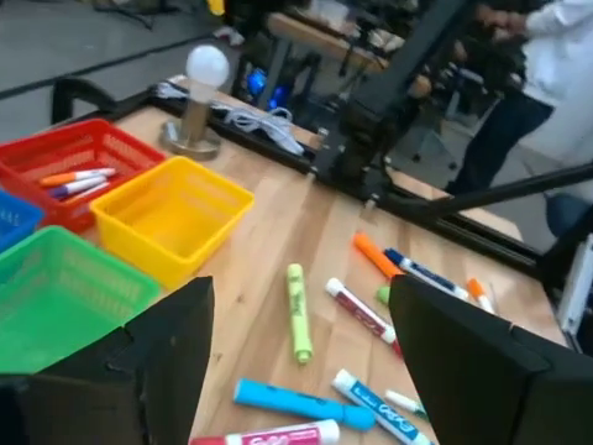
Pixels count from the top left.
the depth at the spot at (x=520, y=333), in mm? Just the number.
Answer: 75
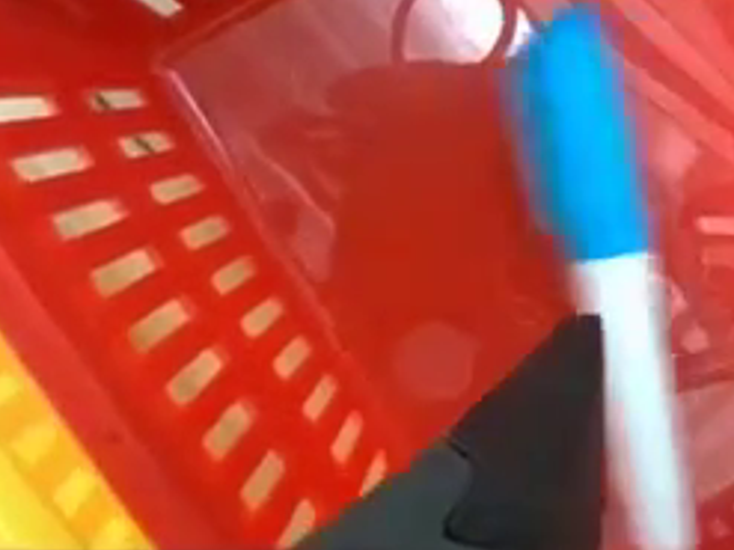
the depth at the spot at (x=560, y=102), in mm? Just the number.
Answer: 135
